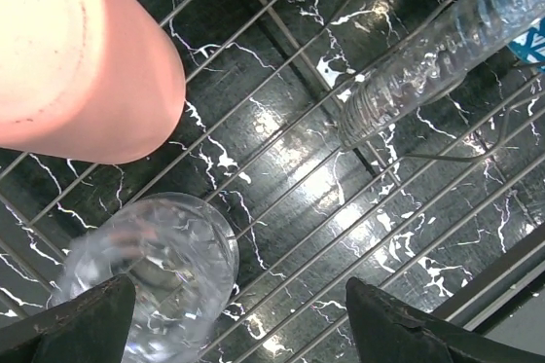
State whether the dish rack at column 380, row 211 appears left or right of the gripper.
Right
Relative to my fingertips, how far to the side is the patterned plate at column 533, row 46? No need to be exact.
Right: 17 cm
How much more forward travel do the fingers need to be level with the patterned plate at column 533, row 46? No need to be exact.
14 cm
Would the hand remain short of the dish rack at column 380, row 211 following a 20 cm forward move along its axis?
No
